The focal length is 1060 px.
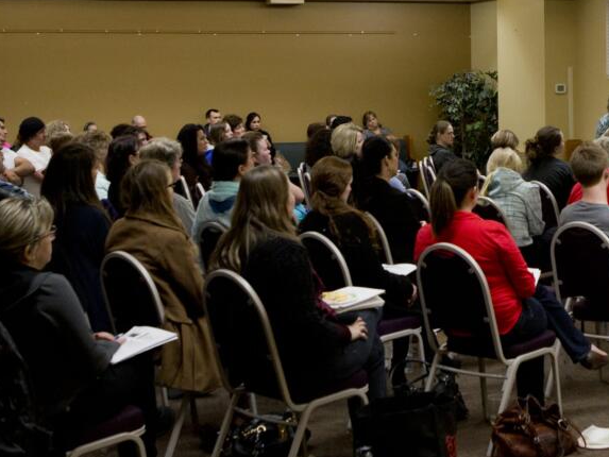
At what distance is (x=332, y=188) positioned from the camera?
4564 millimetres

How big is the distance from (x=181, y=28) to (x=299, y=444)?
11852 millimetres

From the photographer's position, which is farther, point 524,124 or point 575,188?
point 524,124

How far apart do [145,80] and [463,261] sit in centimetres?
1138

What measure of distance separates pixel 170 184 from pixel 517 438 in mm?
1651

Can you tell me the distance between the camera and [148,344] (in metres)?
3.38

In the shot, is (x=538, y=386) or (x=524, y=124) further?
(x=524, y=124)

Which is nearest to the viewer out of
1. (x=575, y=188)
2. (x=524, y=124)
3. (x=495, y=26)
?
(x=575, y=188)

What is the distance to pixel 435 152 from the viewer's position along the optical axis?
872cm

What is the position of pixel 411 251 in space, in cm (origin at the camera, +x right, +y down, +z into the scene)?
(53, 11, 519)

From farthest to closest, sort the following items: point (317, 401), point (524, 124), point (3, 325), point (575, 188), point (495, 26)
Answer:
1. point (495, 26)
2. point (524, 124)
3. point (575, 188)
4. point (317, 401)
5. point (3, 325)

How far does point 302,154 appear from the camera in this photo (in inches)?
614

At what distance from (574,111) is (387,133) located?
3.77 m

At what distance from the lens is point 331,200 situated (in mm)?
4549

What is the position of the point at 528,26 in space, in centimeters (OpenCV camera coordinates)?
(285, -257, 1323)

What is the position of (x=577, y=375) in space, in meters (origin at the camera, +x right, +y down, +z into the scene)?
(1.39, 0.75, 5.38)

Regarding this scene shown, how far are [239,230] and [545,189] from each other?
3029 mm

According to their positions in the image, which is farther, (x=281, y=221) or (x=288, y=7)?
(x=288, y=7)

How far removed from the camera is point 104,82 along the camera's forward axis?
48.3 feet

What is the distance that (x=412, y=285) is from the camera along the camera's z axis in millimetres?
4631

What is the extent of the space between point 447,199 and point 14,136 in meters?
11.9

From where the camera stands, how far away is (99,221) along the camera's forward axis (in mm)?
4378

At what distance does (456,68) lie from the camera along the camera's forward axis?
54.1 feet
